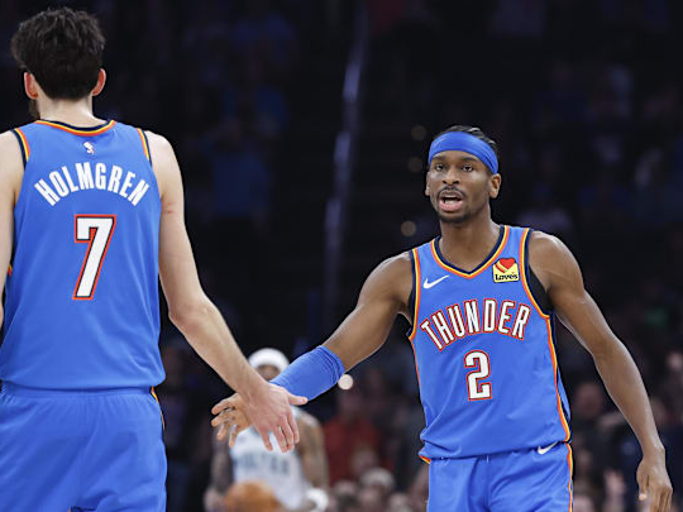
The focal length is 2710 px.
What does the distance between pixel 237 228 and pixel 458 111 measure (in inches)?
114

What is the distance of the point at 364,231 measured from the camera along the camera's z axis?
28048 millimetres

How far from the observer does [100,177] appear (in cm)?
821

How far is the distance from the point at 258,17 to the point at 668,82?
462 centimetres

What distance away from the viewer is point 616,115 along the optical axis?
28.0 meters

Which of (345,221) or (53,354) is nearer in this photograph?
(53,354)

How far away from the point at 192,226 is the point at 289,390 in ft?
52.2

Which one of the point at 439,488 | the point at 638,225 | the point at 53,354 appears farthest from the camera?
the point at 638,225

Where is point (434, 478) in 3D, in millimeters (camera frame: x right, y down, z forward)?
(367, 879, 10681)

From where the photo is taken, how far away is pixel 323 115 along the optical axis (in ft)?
99.6

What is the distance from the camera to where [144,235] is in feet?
27.3

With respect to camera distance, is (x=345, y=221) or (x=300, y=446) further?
(x=345, y=221)

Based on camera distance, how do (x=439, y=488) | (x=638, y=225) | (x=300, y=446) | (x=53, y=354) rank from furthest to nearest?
(x=638, y=225), (x=300, y=446), (x=439, y=488), (x=53, y=354)

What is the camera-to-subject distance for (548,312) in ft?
35.5

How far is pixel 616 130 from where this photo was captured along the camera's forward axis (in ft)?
91.2

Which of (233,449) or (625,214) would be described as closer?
(233,449)

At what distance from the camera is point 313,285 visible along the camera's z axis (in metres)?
27.7

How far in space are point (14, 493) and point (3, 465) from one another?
3.6 inches

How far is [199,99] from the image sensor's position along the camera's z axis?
2826 cm

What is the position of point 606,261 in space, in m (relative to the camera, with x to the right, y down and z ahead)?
(2.50, 0.05, 25.57)

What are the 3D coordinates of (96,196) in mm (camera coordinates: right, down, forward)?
(-739, -179, 8161)

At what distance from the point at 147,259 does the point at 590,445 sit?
43.7 ft

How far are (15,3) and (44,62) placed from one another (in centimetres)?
2064
